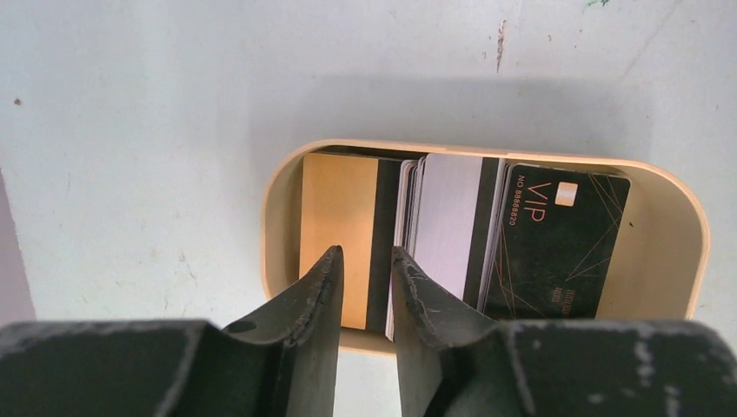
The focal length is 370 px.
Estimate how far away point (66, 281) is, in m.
0.258
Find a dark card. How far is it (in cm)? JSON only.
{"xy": [564, 204], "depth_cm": 17.2}
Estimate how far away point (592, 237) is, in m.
0.174
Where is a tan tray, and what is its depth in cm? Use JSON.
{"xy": [661, 249], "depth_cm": 16.9}
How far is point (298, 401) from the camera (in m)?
0.064
